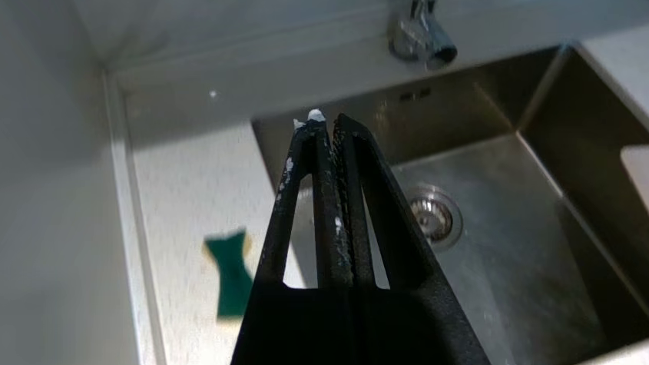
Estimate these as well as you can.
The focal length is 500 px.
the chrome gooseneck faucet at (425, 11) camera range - 67 centimeters
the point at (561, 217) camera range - 84 centimeters
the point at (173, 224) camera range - 56 centimeters
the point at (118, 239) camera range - 48 centimeters
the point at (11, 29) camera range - 35 centimeters
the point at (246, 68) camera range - 68 centimeters
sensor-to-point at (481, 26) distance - 75 centimeters
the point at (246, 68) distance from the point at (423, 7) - 25 centimeters
